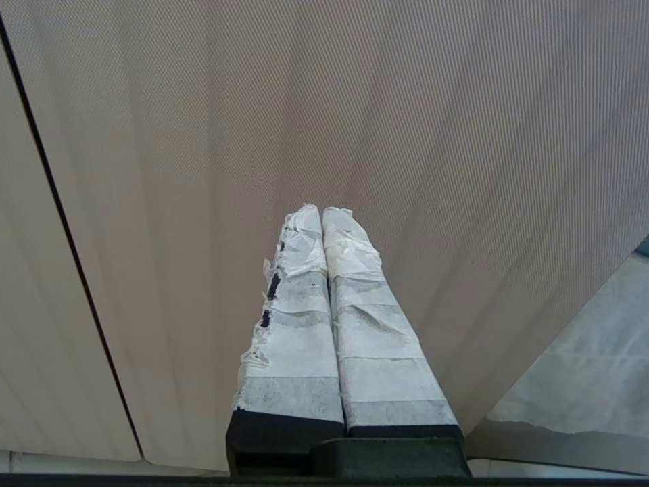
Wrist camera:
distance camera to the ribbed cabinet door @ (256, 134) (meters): 0.238
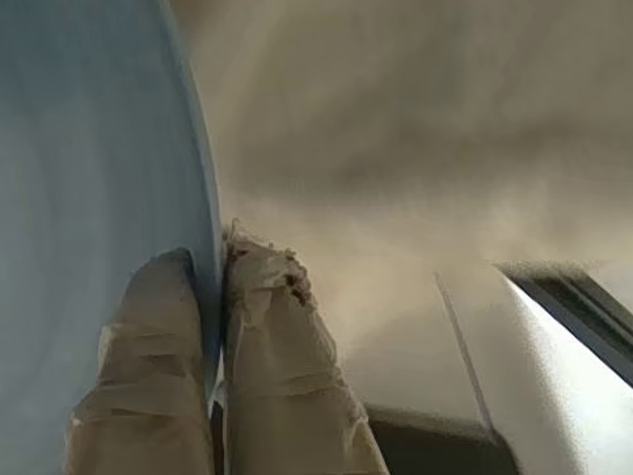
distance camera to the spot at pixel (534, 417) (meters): 0.443
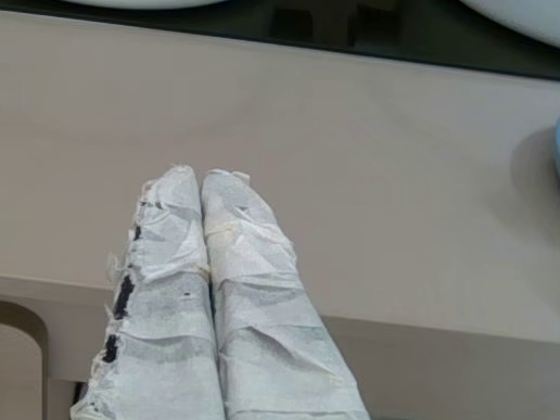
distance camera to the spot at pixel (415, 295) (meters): 0.361
